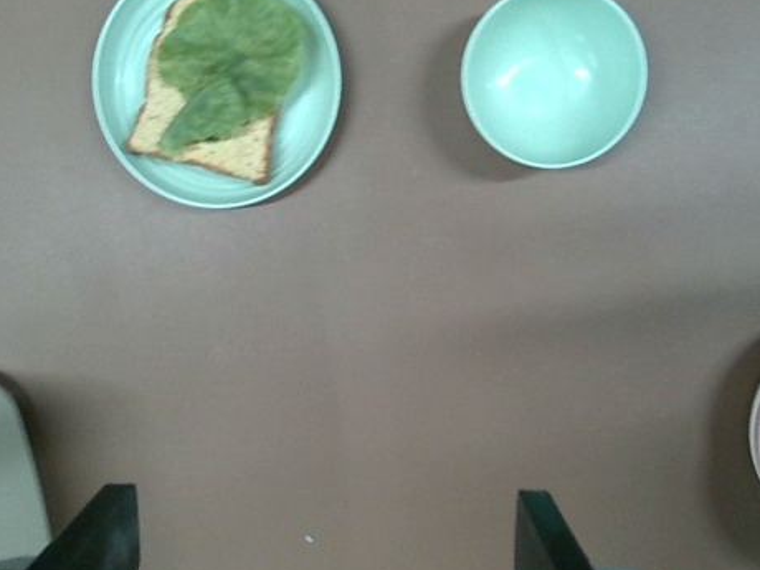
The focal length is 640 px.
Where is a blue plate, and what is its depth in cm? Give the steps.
Position in the image: (134, 23)
Endpoints: (93, 80), (341, 80)
Size in pixels = 341 − 93 = 248 px
Actual size ≈ 19.9 cm
Distance from the camera = focal length × actual size / size in pixels = 640 × 19.9 / 248 = 51.4 cm
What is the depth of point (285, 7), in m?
0.497
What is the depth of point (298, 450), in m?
0.561
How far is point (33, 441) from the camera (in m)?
0.568
